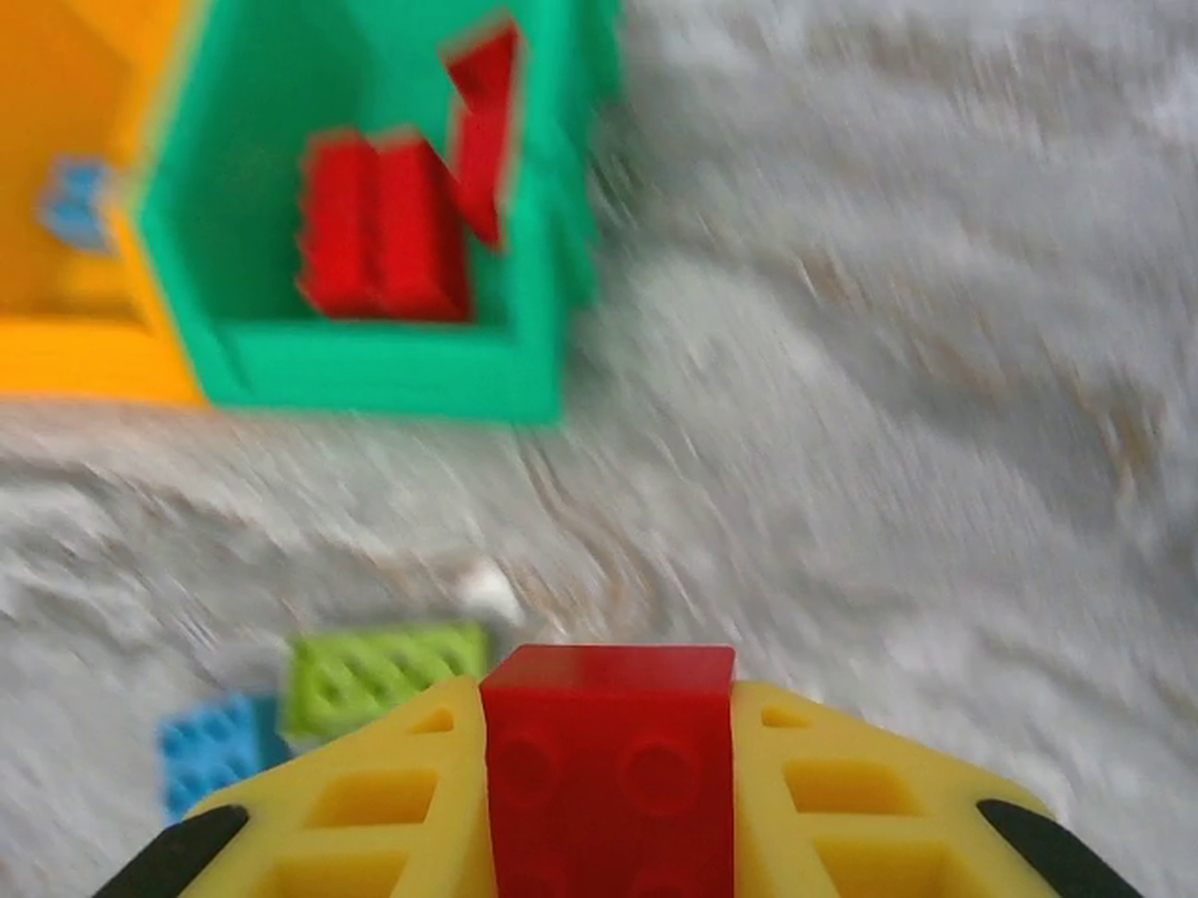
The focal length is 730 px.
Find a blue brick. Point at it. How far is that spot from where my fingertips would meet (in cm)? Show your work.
Where the fingertips would meet: at (609, 726), depth ≈ 9.3 cm
Blue brick: at (214, 747), depth ≈ 22.0 cm
Ahead = object depth - fingertip depth = 22.0 - 9.3 = 12.7 cm
Right of the fingertips ≈ -11.9 cm
Down from the fingertips ≈ 5.5 cm
Straight-line distance = √(ahead² + right² + down²) = √(12.7² + (-11.9)² + 5.5²) = 18.3 cm
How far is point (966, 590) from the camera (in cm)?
20.9
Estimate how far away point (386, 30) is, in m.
0.29
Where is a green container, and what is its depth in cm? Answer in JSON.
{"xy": [285, 70], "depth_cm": 25.2}
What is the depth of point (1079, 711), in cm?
19.5
